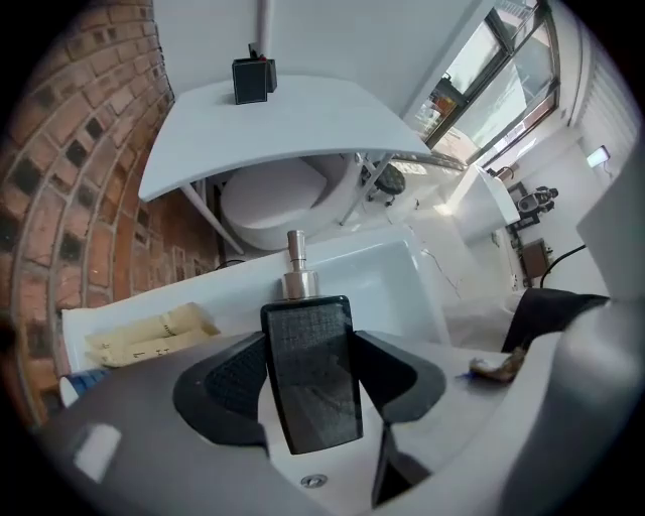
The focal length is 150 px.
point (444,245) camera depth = 1.40 metres
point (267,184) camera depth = 0.62 metres
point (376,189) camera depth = 1.25 metres
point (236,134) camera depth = 0.24 metres
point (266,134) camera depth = 0.26 metres
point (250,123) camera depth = 0.26 metres
